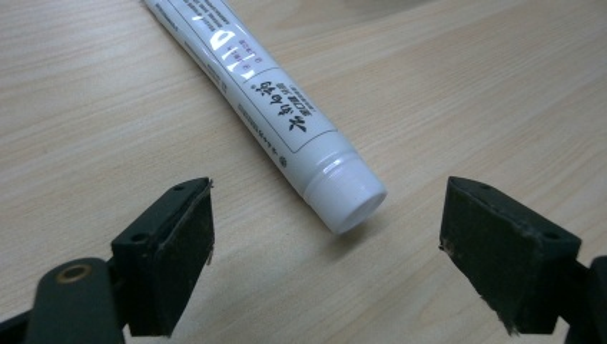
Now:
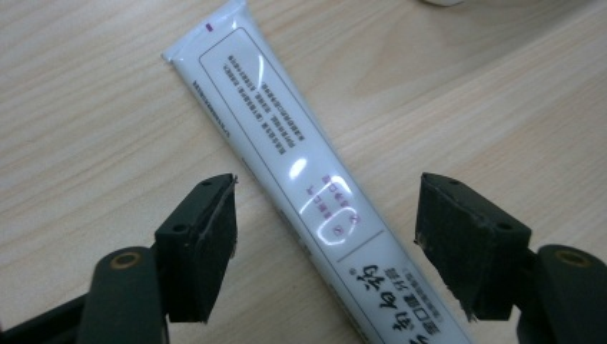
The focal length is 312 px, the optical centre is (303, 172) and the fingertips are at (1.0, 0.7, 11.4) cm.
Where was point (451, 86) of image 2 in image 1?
[349, 28]
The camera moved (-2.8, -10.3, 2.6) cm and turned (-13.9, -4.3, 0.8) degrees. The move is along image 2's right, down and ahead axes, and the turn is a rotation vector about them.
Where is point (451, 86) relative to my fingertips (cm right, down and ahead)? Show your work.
Match in image 1: (349, 28)
Lens distortion: small
Without the rotation = (349, 28) rotated by (13.9, 4.3, -0.8) degrees = (380, -82)
Shift in y = -82 - 86 = -168 px
Pixels from centre = -82 - 172 = -254 px
Depth = (focal length * move down - pixels from centre * move ahead) / shift = (312 * (-10.3) - (-254) * 2.6) / (-168) = (-3213.6 - (-660.4)) / (-168) = -2553.2 / (-168) = 15.2 cm
Right of the camera = (x - centre x) * depth / focal length = (451 - 303) * 15.2 / 312 = 7.2 cm
Down from the camera = (y - centre y) * depth / focal length = (86 - 172) * 15.2 / 312 = -4.2 cm
Offset = (right, down, depth) - fingertips = (7.2, -4.2, 15.2) - (1.0, 0.7, 11.4) = (6.2, -4.9, 3.8) cm
Between the fingers? no
